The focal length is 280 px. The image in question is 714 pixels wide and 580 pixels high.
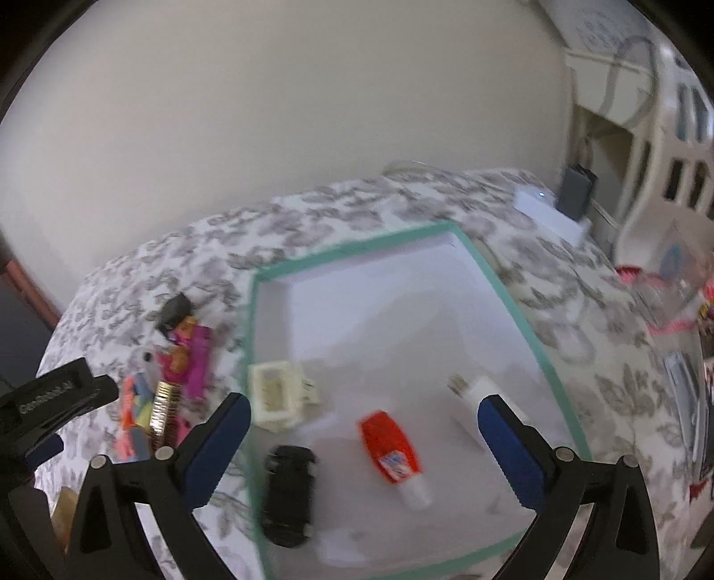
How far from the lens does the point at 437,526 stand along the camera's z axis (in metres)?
0.140

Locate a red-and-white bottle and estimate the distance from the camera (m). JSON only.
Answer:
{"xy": [392, 450], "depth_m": 0.162}

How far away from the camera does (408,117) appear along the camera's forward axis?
0.381 meters

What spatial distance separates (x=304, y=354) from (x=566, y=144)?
0.610m

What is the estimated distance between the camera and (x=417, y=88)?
338 millimetres

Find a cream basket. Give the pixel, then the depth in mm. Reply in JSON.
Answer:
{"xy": [274, 397], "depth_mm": 198}

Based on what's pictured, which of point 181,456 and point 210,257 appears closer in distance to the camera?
point 181,456

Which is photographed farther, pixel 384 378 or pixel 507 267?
pixel 507 267

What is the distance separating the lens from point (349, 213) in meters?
0.378

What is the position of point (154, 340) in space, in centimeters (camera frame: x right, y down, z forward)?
(-28.7, 3.5, 29.9)

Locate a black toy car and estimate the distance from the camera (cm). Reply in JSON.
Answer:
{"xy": [290, 495], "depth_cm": 14.3}

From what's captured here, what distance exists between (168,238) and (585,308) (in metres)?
0.737

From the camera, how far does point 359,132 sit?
404 millimetres

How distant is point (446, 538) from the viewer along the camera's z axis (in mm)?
133

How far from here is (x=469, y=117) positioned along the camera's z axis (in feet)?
1.210

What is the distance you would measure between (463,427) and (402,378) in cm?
6.3

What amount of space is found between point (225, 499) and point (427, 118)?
1.922ft

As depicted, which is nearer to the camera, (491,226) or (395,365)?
(395,365)

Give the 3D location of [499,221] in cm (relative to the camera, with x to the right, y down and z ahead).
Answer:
(18.4, -12.4, 32.0)

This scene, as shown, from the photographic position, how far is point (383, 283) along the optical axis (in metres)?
0.281
